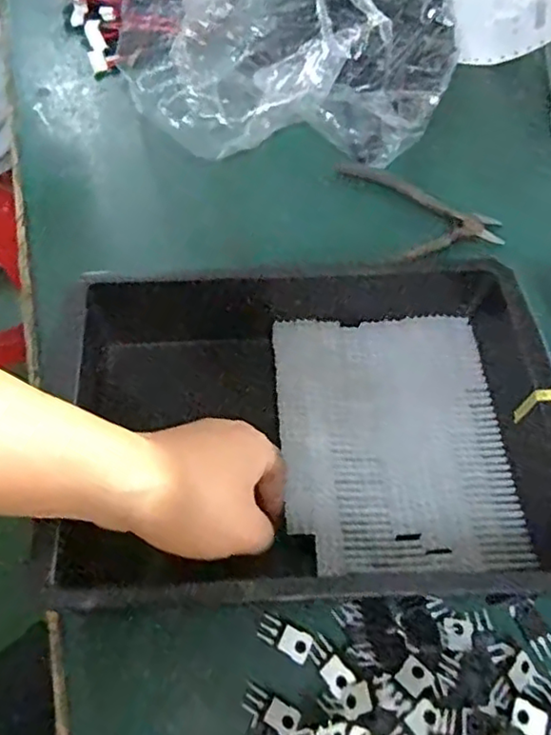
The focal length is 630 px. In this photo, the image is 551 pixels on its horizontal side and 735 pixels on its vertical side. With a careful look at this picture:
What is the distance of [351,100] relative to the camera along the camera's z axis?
58.5 cm

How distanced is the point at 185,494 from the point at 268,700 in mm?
145

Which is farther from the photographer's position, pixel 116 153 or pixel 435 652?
pixel 116 153

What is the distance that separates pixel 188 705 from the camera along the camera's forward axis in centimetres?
37.3

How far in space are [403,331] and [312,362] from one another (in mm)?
70

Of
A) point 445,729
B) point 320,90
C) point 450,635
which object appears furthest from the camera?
point 320,90

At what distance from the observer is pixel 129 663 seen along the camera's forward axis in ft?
1.249

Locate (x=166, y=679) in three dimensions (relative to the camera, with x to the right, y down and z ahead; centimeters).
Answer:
(-6.3, 17.5, 37.8)

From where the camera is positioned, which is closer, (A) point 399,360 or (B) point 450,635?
(B) point 450,635

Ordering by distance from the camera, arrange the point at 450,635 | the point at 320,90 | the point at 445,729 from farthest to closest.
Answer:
the point at 320,90
the point at 450,635
the point at 445,729

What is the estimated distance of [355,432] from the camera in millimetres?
419

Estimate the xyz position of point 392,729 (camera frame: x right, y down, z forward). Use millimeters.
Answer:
(58, 183, 353)

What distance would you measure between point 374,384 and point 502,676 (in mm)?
176

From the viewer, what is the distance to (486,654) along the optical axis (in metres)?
0.386

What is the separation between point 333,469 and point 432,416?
7.6 centimetres

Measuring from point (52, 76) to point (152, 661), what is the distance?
1.809ft

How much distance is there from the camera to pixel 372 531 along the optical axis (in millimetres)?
394

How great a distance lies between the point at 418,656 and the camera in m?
0.379

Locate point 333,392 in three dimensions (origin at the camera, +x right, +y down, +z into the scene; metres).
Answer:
(0.038, 0.015, 0.429)

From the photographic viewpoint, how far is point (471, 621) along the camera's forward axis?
40.0 centimetres

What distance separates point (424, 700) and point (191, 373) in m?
0.243

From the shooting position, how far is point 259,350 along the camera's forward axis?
1.540ft
